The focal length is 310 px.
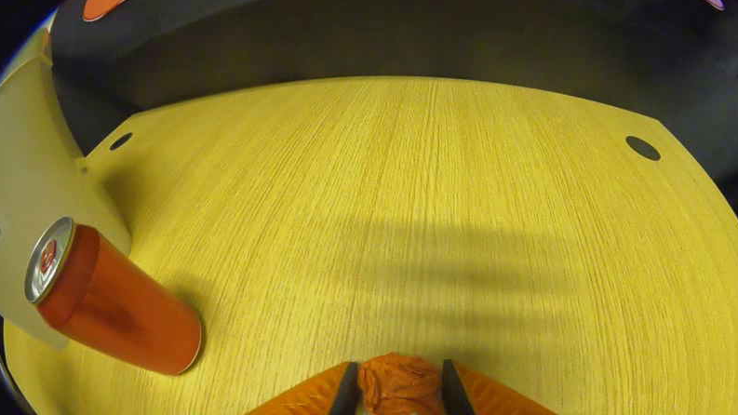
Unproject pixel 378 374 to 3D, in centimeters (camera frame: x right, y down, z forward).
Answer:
(0.2, 8.9, 11.9)

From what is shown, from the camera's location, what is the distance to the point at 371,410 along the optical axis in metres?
0.10

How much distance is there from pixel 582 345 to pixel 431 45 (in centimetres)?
43.2

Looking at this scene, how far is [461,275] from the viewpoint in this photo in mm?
172

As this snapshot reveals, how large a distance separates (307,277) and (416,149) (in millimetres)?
166

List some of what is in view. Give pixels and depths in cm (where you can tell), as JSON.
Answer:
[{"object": "pop can", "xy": [115, 313]}, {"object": "crumpled paper", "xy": [399, 389], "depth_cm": 11.2}]

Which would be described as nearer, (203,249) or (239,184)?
(203,249)

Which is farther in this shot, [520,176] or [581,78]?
[581,78]

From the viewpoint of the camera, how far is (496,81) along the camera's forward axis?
1.275ft

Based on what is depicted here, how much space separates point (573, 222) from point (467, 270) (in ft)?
0.34

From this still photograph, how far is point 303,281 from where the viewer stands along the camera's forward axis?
181mm

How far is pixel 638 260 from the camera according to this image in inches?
6.17

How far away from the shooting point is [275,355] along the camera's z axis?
145 millimetres

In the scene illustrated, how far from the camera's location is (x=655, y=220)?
182 millimetres

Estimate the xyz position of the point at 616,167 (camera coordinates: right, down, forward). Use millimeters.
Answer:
(266, -60, 237)

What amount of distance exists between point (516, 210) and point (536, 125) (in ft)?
0.55

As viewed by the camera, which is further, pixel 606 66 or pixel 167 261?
pixel 606 66

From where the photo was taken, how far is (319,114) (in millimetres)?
340
